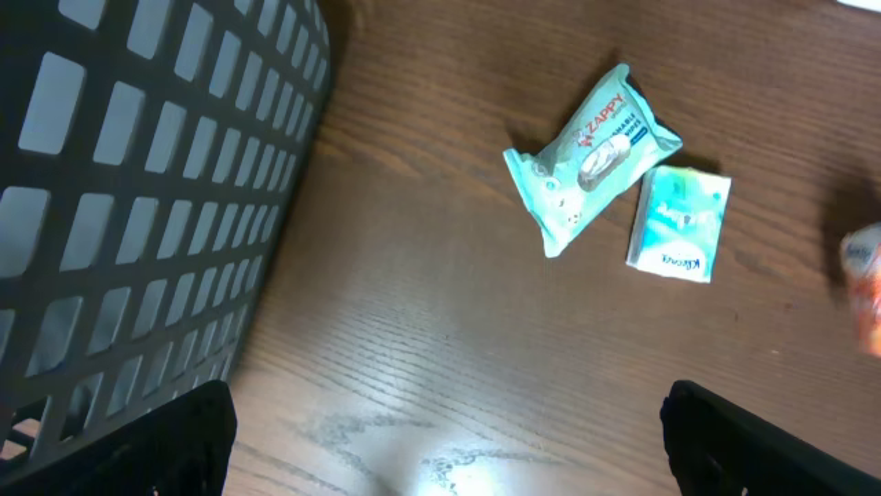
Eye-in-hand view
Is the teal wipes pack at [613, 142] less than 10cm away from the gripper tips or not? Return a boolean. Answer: False
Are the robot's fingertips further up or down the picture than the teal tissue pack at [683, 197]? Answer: Down
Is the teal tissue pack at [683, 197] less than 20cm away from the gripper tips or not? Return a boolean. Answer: False
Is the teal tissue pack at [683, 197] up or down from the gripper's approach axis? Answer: Down
